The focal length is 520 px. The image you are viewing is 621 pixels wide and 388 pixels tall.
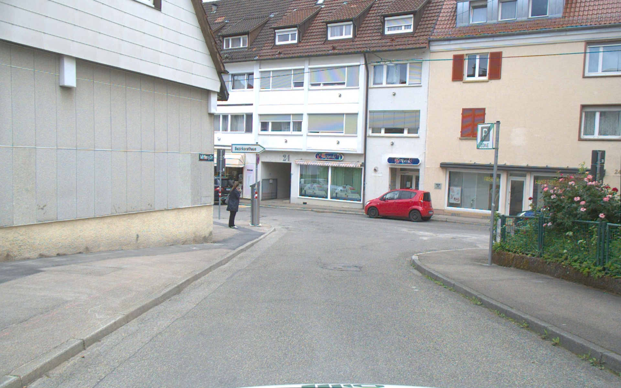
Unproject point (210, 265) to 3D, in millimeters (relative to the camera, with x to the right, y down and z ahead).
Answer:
(-2022, 1381, 10079)

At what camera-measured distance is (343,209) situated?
32139 millimetres

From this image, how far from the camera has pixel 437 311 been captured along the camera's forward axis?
7.24 metres

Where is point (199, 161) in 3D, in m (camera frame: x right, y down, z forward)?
(-2.90, -0.71, 13.02)

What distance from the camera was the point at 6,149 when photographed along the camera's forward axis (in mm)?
8453

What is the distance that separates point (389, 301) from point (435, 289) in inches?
66.4

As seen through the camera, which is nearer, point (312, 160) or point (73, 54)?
point (73, 54)

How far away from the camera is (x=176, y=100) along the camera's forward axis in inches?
482

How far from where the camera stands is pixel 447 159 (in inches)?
1151

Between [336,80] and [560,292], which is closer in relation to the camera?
[560,292]

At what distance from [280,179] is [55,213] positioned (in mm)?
28978

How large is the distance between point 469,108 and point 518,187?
596cm

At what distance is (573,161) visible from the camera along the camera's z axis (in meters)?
25.9

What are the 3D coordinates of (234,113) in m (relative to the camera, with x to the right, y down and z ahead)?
(-5.78, -5.23, 36.99)

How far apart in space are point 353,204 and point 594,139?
44.9ft

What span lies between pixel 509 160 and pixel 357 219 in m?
8.58

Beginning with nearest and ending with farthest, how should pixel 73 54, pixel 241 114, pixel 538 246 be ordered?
pixel 73 54 < pixel 538 246 < pixel 241 114

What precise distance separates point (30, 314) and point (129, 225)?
548 cm

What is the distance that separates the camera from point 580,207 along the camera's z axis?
9239 millimetres

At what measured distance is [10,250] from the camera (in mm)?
8668

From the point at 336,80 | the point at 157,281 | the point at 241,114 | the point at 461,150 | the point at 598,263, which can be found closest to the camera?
the point at 157,281

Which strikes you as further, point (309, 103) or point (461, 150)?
point (309, 103)

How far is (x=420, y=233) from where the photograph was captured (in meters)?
21.4
